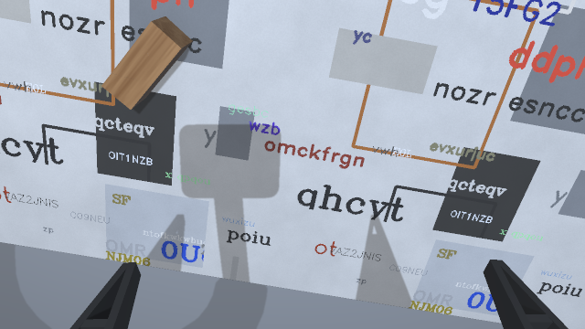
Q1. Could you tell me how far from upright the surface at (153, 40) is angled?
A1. 90°

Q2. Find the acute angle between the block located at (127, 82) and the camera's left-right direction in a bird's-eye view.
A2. 46°

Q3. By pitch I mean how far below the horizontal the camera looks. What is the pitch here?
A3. 65°

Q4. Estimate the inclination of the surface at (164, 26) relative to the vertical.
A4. 1°

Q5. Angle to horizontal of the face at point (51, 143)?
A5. 0°

